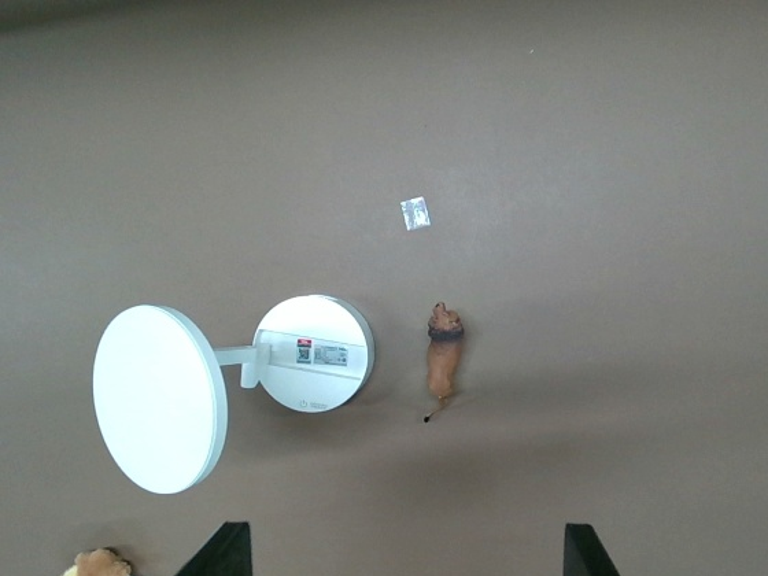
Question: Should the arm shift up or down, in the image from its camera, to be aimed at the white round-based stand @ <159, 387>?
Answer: up

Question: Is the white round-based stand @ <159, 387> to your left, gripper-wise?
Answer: Yes.

